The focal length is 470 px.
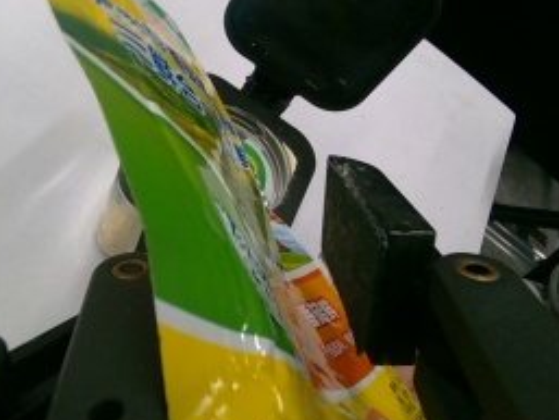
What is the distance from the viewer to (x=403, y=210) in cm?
8.6

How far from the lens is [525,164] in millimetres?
1519

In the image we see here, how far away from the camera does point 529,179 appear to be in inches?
59.38

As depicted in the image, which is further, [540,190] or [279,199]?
[540,190]

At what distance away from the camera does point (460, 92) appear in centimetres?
44.7

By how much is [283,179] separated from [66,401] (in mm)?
165

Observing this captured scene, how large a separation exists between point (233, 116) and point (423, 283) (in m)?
0.149

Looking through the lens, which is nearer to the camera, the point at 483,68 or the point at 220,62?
the point at 220,62

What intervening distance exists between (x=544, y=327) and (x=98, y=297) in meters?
0.062

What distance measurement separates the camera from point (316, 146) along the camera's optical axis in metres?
0.338

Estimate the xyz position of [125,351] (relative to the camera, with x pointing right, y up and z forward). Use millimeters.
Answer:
(-20, -18, 60)

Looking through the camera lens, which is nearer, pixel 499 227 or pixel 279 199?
pixel 279 199

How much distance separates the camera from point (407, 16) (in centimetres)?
18.2

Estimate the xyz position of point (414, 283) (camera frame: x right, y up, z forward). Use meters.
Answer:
(0.022, -0.012, 0.083)

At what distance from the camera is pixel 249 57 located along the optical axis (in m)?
0.212

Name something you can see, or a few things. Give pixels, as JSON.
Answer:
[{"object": "bag", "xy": [201, 255]}]

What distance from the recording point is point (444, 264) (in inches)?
3.12

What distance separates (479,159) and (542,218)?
1096 millimetres
